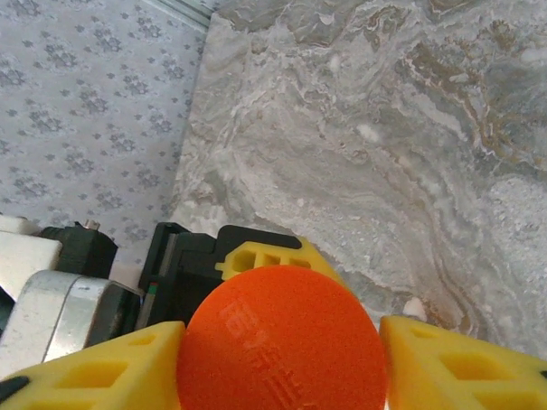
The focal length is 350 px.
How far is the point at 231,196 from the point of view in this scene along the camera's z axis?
54.0 centimetres

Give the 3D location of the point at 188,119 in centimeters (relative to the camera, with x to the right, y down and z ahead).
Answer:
(-16.8, -16.9, 70.0)

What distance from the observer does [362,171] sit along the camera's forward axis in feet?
1.200

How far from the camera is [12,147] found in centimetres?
58.6

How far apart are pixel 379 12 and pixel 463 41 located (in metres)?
0.115

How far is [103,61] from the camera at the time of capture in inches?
25.69

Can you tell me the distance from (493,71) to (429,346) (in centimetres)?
29.1

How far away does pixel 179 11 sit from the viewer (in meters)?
0.713

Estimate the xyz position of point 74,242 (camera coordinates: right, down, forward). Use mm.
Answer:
(-65, 12, 116)

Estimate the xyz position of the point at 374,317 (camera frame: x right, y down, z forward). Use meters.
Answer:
(0.094, 0.105, 0.327)

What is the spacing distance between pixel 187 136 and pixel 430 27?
18.93 inches

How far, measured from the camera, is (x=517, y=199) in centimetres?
25.5

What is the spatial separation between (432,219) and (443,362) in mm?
256

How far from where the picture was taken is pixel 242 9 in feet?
2.008

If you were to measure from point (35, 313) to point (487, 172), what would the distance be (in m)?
0.298

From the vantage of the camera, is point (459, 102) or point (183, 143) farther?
point (183, 143)

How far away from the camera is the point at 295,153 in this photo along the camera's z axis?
0.448 meters

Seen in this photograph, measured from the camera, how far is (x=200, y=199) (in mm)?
613

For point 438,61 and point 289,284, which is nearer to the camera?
point 289,284

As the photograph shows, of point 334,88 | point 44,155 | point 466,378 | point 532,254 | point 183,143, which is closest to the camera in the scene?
point 466,378

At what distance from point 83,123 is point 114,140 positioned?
0.060 metres

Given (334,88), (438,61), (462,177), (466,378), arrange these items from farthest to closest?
(334,88) → (438,61) → (462,177) → (466,378)

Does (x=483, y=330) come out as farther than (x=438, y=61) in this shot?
No
